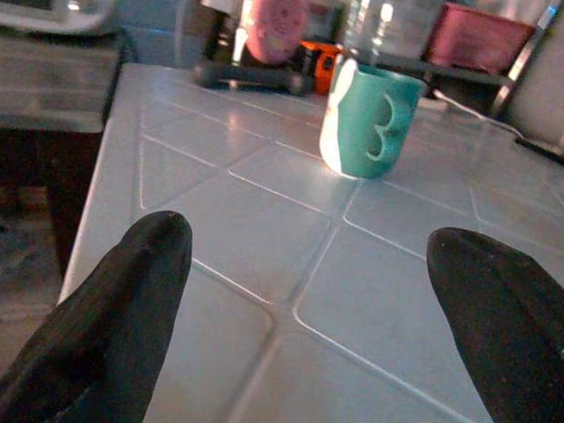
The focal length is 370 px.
From where this photo was taken, how far away is the point at 106,157 (centimetres)? ~30.0 cm
From where this photo was taken, how far away is the point at 230,211 (centimetres)? ~25.3 cm
From where this photo was taken, how far away is the point at 461,151 (centimetres)? ~49.6 cm
From where this photo was taken, how far away is the point at 171,255 (centimetres)? ~8.4 cm
From where this photo was taken, how far away is the point at 470,222 (centimetres)? ~30.5 cm
From where this photo was taken, how far away is the point at 354,321 (centimetres)? ~18.2 cm
